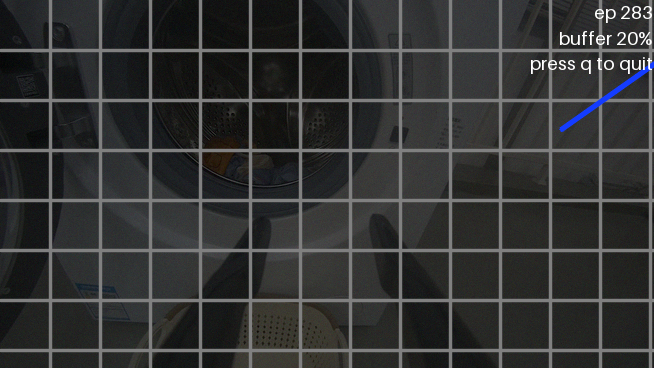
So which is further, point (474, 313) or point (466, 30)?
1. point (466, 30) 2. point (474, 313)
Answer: 2
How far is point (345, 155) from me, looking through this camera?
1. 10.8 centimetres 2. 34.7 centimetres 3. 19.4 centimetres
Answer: 2
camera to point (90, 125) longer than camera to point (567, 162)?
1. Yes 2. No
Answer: 2
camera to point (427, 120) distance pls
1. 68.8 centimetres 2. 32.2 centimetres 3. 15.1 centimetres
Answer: 2
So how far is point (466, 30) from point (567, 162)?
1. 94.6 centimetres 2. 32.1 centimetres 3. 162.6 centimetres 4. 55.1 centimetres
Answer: 3
